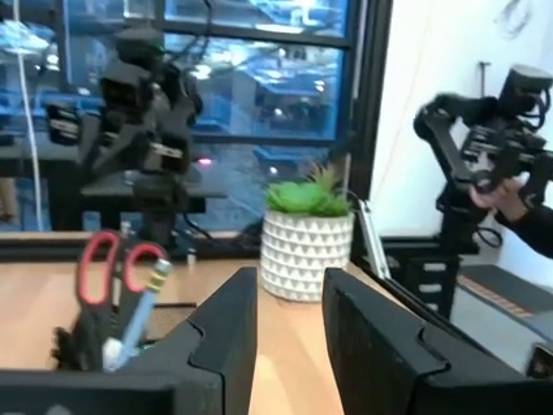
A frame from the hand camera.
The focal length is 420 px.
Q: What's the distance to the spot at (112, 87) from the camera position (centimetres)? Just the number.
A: 50
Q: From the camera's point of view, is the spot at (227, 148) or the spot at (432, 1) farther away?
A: spot at (227, 148)
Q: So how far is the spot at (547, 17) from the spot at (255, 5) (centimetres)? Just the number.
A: 198
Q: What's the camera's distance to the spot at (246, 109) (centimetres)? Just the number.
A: 348
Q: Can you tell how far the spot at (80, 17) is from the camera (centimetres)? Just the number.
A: 85
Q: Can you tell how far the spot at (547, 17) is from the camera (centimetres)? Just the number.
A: 270
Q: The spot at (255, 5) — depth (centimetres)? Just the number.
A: 336
